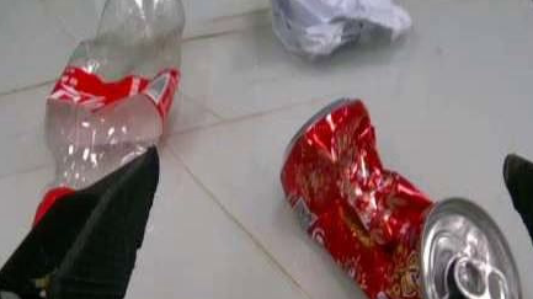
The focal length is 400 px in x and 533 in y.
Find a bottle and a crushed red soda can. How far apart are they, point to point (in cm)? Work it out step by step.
Bottle: pixel (112, 95), depth ≈ 29.0 cm
Crushed red soda can: pixel (432, 263), depth ≈ 16.7 cm
Offset across the image ≈ 20.0 cm
Depth offset = 29.0 - 16.7 = 12.3 cm
Distance = sqrt(offset across the image^2 + depth offset^2) = sqrt(20.0^2 + 12.3^2) = 23.5 cm
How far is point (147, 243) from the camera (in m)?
0.23
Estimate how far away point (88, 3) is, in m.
0.48
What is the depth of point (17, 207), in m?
0.26
